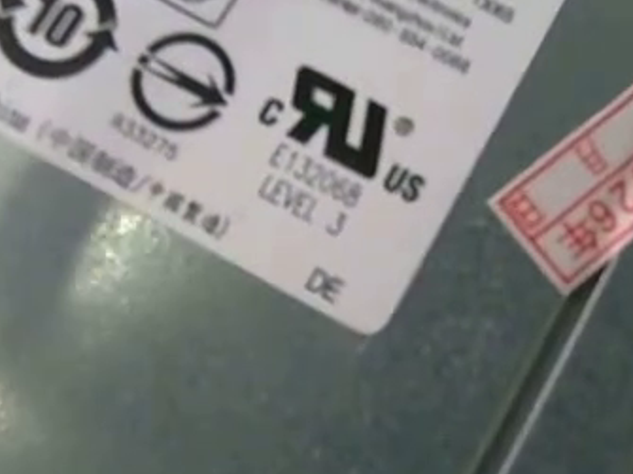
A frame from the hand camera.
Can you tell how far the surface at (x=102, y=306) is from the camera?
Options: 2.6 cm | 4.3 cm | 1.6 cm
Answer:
4.3 cm
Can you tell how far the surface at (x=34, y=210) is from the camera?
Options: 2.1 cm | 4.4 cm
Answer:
4.4 cm
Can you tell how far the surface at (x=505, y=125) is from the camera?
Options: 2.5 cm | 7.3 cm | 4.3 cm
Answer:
4.3 cm
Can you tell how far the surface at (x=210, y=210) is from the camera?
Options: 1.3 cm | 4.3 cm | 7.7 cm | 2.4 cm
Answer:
4.3 cm
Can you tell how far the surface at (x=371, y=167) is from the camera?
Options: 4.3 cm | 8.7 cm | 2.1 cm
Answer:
4.3 cm
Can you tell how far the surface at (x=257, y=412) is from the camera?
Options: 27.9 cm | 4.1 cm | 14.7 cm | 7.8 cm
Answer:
4.1 cm
